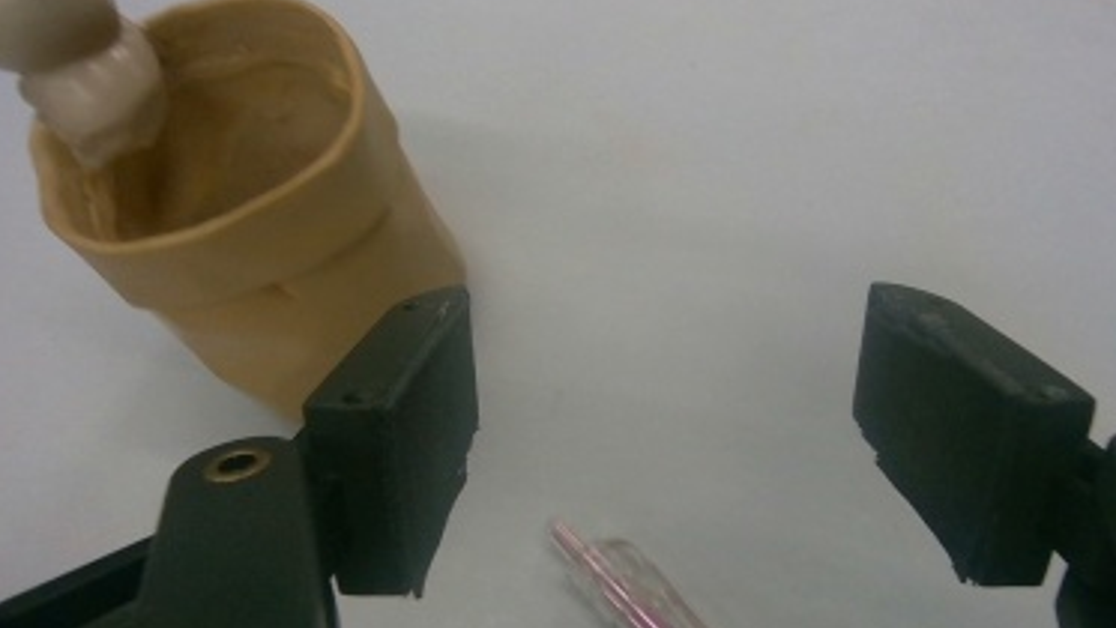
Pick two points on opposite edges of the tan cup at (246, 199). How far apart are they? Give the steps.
Actual size ≈ 6.2 cm
Edge pixels: (129, 298), (375, 93)
Size in pixels = √((375 − 129)² + (298 − 93)²) = 320 px
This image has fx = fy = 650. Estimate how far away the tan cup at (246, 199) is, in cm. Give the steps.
Distance = focal length × actual size / size in pixels = 650 × 6.2 / 320 = 12.6 cm
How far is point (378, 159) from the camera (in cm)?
13.0
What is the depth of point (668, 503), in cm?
15.9
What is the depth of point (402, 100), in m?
0.246
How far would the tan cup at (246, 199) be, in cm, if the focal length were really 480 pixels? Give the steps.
Distance = focal length × actual size / size in pixels = 480 × 6.2 / 320 = 9.3 cm
